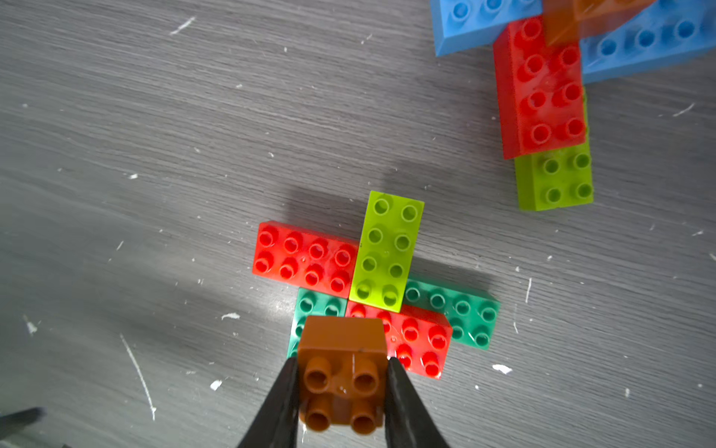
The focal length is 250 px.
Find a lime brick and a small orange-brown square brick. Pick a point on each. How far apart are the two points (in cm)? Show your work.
Lime brick: pixel (393, 213), depth ≈ 14.6 cm
Small orange-brown square brick: pixel (341, 347), depth ≈ 8.5 cm
Offset in the image plane ≈ 5.4 cm
Depth offset = 14.6 − 8.5 = 6.1 cm
Straight-line distance = √(offset in the image plane² + depth offset²) = √(5.4² + 6.1²) = 8.1 cm
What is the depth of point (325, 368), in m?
0.082
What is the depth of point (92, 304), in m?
0.229
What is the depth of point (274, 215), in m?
0.196
